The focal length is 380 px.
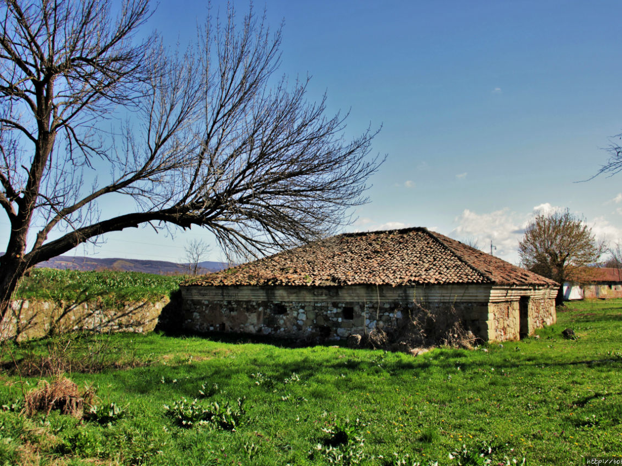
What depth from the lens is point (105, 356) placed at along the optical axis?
8.97 m

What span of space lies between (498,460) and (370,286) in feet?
28.9

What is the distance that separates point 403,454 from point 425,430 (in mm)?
867

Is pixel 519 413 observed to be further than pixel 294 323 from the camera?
No

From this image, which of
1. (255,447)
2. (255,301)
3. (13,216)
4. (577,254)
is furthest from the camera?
(577,254)

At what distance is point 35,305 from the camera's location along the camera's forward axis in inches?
474

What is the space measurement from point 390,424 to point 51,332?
37.7 feet

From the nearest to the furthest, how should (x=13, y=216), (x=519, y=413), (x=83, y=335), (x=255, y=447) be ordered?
(x=255, y=447) < (x=519, y=413) < (x=13, y=216) < (x=83, y=335)

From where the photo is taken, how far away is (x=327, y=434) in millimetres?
5139

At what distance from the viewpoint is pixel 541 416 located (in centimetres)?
570

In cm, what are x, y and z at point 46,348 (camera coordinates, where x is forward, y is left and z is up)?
(1067, 726, -318)

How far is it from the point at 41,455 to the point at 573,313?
99.7 feet

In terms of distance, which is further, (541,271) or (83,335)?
(541,271)

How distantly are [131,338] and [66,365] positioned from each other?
548cm

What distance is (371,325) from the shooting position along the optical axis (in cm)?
1311

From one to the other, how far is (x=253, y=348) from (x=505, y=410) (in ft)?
25.9

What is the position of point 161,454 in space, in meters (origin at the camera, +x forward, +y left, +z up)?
(4.43, 1.72, -2.56)

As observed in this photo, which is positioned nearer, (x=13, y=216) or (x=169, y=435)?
(x=169, y=435)

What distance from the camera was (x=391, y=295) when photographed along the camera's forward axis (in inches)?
502

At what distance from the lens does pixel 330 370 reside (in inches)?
340

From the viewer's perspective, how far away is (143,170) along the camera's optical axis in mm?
10120

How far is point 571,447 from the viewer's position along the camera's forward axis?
4.62 metres

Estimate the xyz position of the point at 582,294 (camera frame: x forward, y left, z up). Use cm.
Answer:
(4258, -3149, -717)
